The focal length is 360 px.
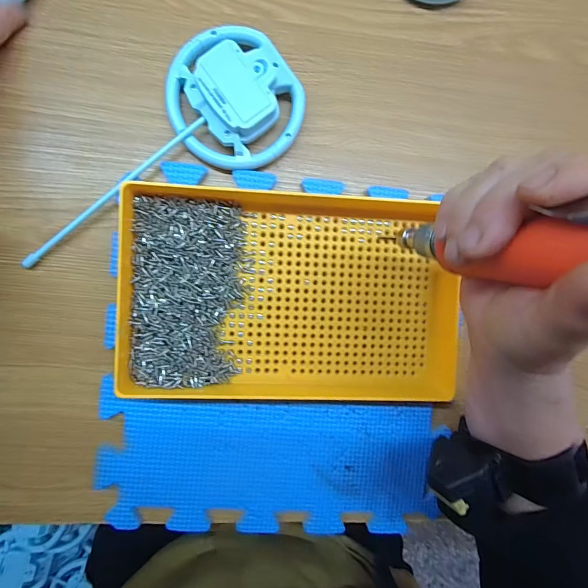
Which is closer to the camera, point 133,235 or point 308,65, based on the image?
point 133,235

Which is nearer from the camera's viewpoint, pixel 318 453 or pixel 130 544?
pixel 318 453

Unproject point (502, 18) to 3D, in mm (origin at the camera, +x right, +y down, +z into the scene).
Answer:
(181, -239, 312)

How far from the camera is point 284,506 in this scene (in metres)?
0.30

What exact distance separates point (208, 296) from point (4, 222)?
0.17 m

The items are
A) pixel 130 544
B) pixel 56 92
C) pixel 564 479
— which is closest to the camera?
pixel 564 479

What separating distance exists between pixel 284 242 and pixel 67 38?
0.744 ft

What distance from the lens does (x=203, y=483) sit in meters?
0.29

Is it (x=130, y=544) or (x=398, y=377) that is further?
(x=130, y=544)

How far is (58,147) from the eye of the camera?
27.8cm

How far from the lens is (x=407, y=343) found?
0.29 m

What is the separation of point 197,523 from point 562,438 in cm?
26.5

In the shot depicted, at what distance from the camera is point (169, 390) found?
0.845ft

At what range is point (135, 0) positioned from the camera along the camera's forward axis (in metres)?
0.28

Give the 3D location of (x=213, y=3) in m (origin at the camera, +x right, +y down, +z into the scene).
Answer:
(-0.064, -0.232, 0.287)

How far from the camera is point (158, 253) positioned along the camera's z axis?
0.26 metres

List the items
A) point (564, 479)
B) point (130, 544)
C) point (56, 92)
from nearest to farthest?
point (564, 479), point (56, 92), point (130, 544)

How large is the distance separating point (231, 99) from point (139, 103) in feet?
0.27

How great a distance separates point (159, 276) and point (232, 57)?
0.17m

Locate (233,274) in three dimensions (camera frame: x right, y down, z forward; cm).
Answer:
(-4.6, -1.5, 27.2)

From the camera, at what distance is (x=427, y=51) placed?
30.6 cm

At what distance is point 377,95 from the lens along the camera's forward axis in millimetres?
304

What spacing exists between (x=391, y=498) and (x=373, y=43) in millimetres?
383
